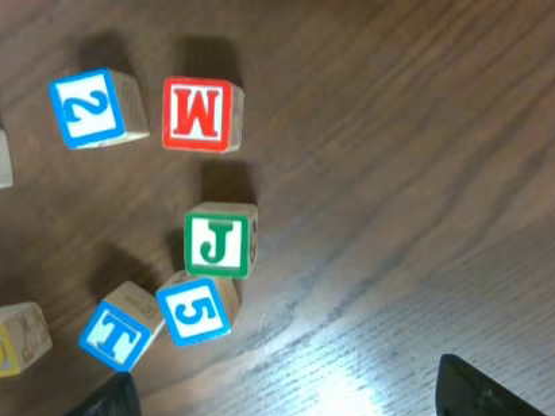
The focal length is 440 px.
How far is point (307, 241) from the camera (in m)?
0.230
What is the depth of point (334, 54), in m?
0.208
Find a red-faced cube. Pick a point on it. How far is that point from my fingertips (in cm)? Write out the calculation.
Where the fingertips would meet: pixel (274, 401), depth: about 9.5 cm
Red-faced cube: pixel (203, 101), depth: about 18.8 cm
Forward = object depth - fingertip depth = 18.8 - 9.5 = 9.3 cm
Right of the fingertips: about -3.1 cm
Down from the fingertips: about -9.4 cm
Straight-line distance = sqrt(forward^2 + right^2 + down^2) = sqrt(9.3^2 + (-3.1)^2 + (-9.4)^2) = 13.6 cm
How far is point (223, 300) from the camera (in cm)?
21.2
